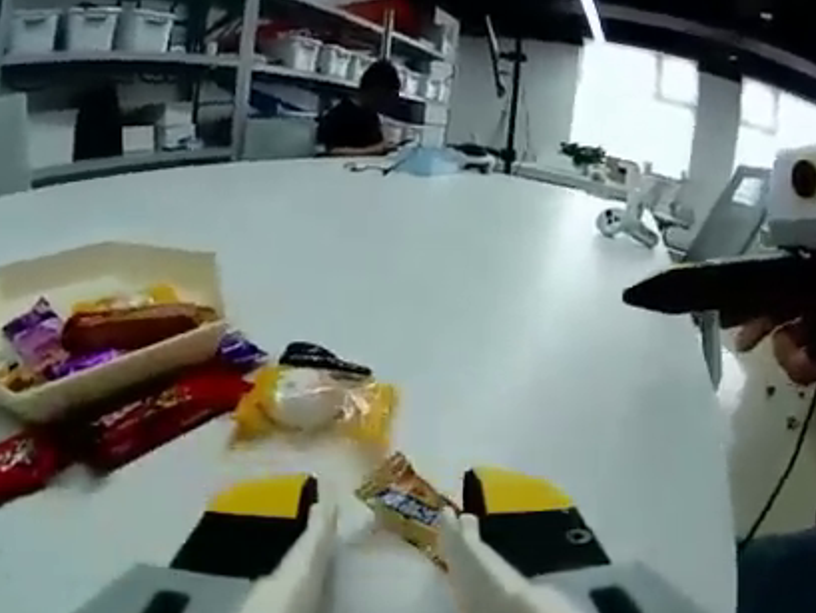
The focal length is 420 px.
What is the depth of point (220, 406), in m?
0.179
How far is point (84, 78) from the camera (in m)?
1.699
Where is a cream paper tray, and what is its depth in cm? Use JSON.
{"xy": [86, 272], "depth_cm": 27.7}
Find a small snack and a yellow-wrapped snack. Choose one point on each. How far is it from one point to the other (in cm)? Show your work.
Small snack: at (406, 506), depth ~ 13.2 cm
Yellow-wrapped snack: at (308, 396), depth ~ 17.7 cm
Difference across the image ~ 4.9 cm
Depth difference = 17.7 - 13.2 = 4.5 cm
Straight-line distance = sqrt(difference across the image**2 + depth difference**2) = sqrt(4.9**2 + 4.5**2) = 6.7 cm
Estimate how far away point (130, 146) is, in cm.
201.6
